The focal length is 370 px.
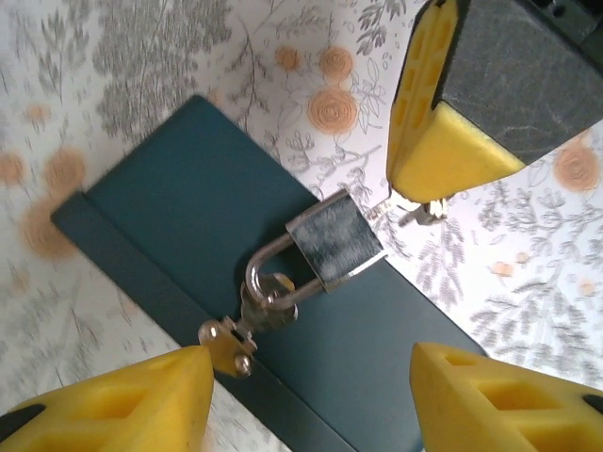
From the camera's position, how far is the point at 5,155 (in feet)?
0.867

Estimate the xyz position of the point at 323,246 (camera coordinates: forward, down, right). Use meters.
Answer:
(0.127, 0.007, 0.007)

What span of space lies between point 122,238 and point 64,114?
19.8 centimetres

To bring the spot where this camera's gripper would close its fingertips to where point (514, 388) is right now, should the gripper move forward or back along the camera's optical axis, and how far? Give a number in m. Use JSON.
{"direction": "back", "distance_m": 0.024}

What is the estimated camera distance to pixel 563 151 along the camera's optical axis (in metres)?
0.294

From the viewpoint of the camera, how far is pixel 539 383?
2.67 inches

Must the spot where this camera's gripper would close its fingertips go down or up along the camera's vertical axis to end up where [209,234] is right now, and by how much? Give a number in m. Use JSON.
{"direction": "up", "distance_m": 0.031}

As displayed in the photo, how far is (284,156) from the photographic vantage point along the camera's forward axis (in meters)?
0.278

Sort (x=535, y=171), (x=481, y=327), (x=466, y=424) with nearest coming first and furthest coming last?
(x=466, y=424) → (x=481, y=327) → (x=535, y=171)

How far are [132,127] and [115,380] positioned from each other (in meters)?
0.246

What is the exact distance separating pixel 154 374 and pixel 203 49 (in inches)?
10.90

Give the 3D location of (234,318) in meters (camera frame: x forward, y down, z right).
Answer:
(0.134, 0.034, -0.026)

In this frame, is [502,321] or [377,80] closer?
[502,321]

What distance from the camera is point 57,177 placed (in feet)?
0.867

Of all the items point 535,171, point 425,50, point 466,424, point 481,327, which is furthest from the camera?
point 535,171

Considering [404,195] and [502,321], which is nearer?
[404,195]

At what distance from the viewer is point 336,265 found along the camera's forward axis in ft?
0.416

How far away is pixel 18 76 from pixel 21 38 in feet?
0.104

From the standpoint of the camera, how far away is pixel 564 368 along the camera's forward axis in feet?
0.878

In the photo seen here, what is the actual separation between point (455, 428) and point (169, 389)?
54mm

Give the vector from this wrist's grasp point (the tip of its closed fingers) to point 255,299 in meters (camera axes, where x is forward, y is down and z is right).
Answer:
(0.033, -0.009, -0.019)

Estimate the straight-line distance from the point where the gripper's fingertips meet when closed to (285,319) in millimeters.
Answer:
40

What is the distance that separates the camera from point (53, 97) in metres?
0.273

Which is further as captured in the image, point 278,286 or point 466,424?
point 278,286

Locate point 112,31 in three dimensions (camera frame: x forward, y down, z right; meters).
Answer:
(0.284, -0.153, -0.151)

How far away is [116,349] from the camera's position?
0.249m

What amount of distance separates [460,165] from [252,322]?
0.089 m
